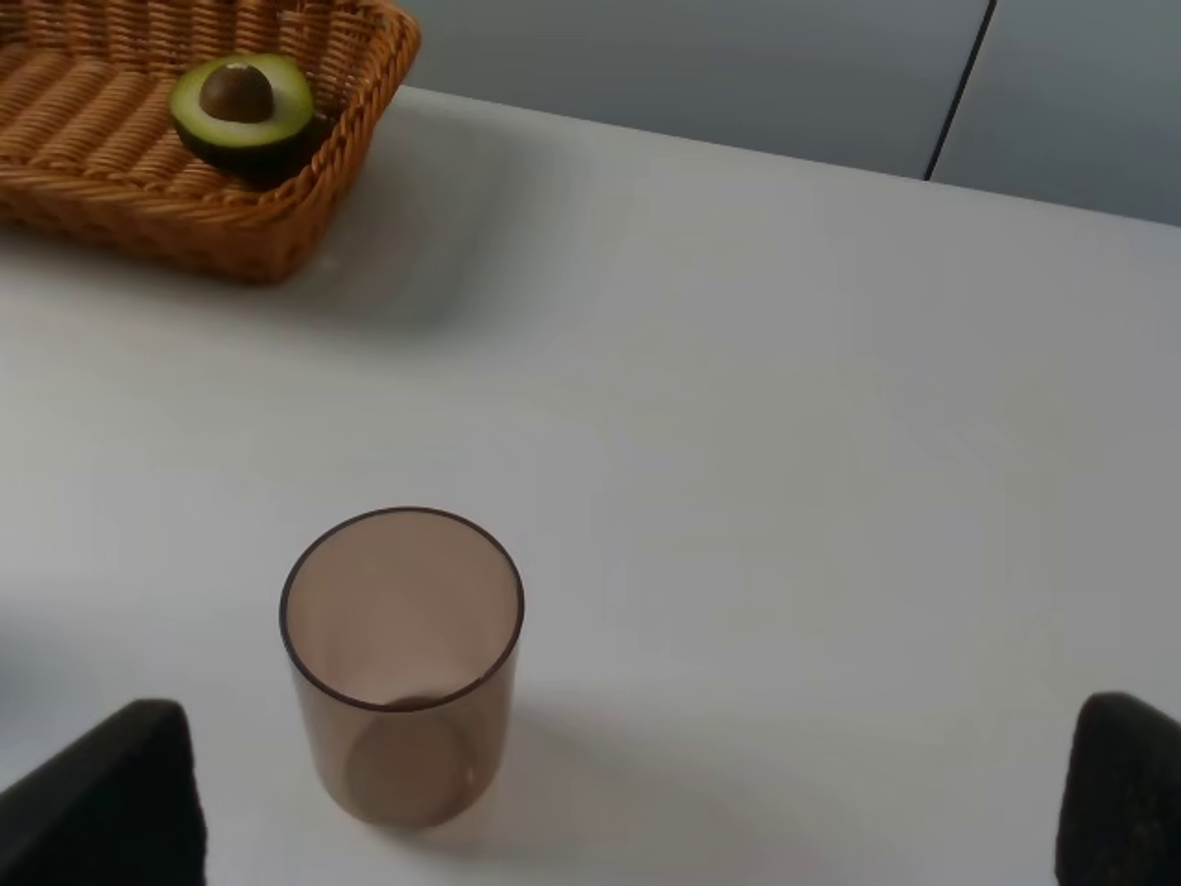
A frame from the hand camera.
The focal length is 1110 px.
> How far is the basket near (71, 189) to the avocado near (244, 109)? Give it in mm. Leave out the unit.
100
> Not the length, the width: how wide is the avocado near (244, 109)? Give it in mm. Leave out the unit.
65
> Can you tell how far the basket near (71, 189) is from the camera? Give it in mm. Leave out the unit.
475
